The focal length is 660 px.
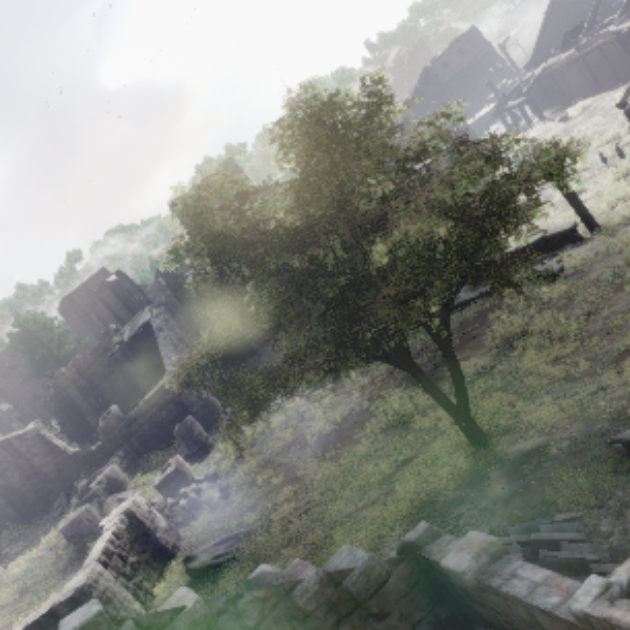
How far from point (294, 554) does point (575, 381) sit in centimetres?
864

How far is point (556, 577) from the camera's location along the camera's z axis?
28.8 ft

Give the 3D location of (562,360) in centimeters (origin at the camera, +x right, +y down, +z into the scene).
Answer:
(674, 142, 1967)

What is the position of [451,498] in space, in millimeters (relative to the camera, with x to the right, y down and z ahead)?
(3120, 4401, 15766)

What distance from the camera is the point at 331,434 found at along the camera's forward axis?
23715 mm

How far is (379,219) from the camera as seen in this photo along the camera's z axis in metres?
13.8

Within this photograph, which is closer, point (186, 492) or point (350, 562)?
point (350, 562)

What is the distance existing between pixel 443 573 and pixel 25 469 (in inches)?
1344

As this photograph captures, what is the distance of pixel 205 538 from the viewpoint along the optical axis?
21971mm

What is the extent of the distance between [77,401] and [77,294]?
2440 cm

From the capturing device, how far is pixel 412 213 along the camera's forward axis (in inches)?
523

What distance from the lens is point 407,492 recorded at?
17.3m

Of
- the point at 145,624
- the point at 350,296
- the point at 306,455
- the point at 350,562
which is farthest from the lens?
the point at 306,455

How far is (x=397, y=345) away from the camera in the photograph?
671 inches

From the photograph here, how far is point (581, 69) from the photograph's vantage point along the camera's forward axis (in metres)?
51.2

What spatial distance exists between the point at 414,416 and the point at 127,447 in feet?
66.5

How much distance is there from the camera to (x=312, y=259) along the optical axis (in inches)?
540

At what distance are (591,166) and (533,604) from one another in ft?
113

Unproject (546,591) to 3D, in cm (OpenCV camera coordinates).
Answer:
(289, 356, 854)

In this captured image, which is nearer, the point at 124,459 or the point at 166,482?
the point at 166,482

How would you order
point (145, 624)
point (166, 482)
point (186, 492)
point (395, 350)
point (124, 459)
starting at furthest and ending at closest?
point (124, 459) → point (166, 482) → point (186, 492) → point (395, 350) → point (145, 624)

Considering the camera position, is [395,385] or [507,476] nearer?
[507,476]

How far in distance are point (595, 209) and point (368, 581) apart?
25.5 m
